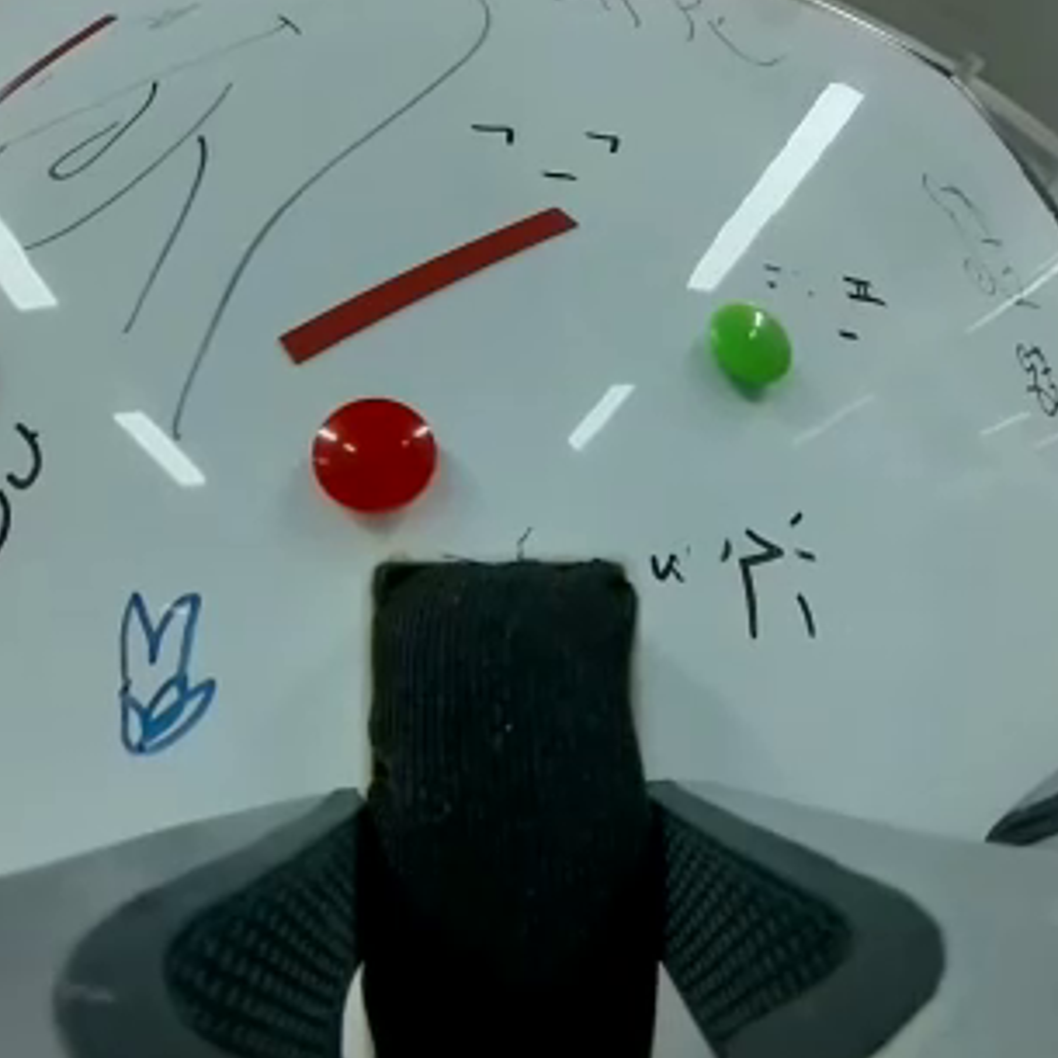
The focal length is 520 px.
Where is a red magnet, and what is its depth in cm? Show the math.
Pixel: (376, 459)
Edges: (333, 499), (418, 413)
Size in pixels = √((418 − 333)² + (499 − 413)²) = 121 px
Physical size ≈ 2.9 cm
Distance from the camera = focal length × physical size ÷ size in pixels = 520 × 2.9 ÷ 121 = 12.5 cm
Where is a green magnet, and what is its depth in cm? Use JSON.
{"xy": [747, 348], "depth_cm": 14.9}
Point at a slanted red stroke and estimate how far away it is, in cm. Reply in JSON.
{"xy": [428, 289], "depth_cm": 14.5}
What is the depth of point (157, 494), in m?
0.117
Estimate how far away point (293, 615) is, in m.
0.116
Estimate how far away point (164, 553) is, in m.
0.114
